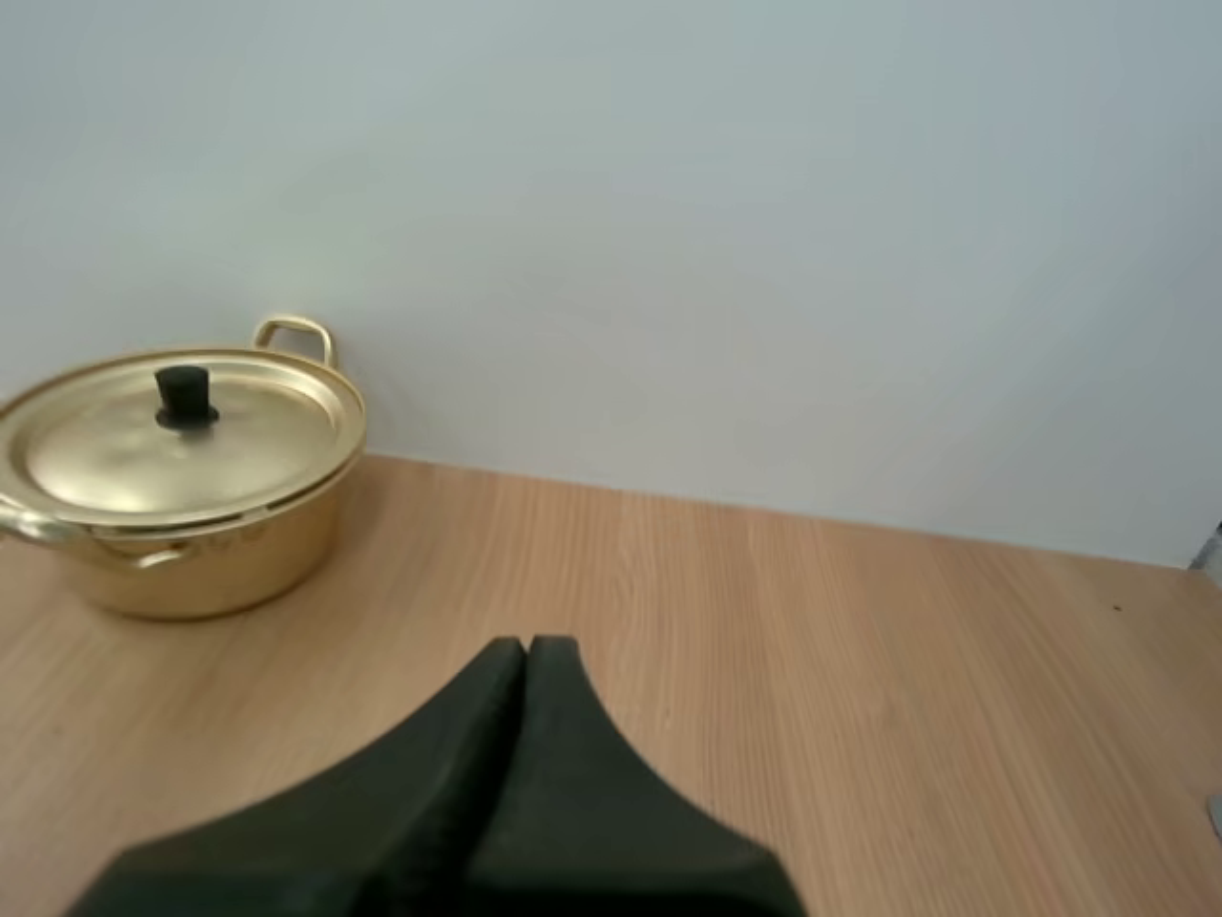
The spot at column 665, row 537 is 0.0 inches above the table.
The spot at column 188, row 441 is 3.0 inches above the table.
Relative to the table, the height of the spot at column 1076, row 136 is 10.0 inches.
